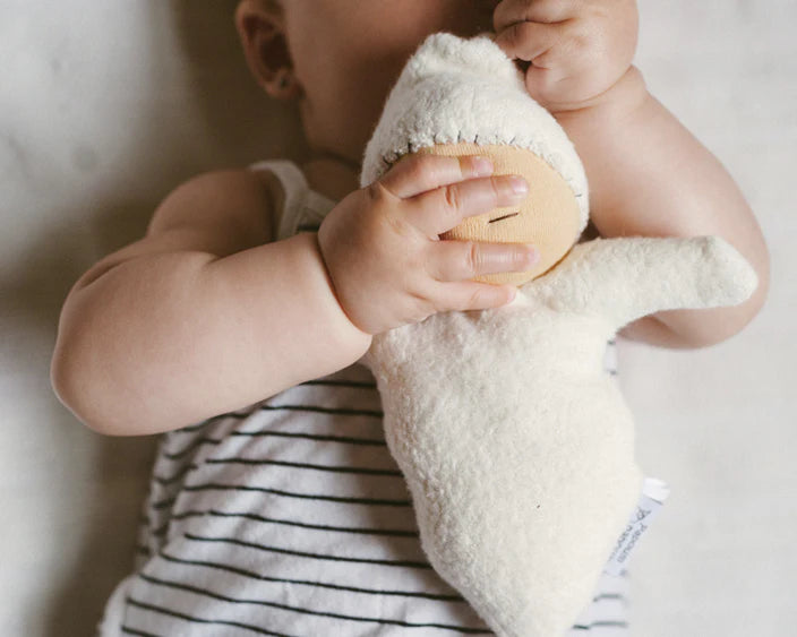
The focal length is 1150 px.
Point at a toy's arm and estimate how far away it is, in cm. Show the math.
Pixel: (648, 277)
Endpoints: (537, 284), (754, 270)
Size in the image = √((754 − 537)² + (284 − 270)²) = 217 px
True size ≈ 9.0 cm
Distance = focal length × true size ÷ size in the image = 1150 × 9.0 ÷ 217 = 47.7 cm
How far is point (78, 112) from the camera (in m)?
0.655
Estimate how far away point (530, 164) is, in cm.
45.2
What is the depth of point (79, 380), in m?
0.503
